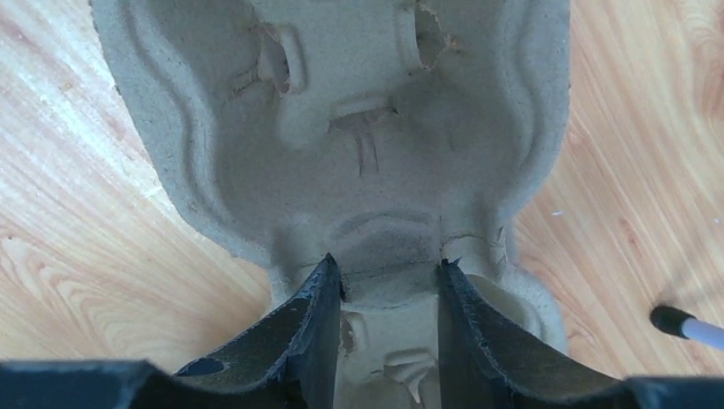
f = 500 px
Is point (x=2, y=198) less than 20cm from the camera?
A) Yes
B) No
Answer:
B
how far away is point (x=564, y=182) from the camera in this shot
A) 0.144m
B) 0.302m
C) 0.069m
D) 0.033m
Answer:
B
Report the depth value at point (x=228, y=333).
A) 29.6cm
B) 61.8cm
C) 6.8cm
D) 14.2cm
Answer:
A
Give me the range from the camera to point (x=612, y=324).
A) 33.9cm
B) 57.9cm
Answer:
A
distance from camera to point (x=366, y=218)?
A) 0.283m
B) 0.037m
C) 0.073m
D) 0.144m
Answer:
D
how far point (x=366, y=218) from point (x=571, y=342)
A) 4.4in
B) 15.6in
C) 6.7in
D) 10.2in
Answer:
D
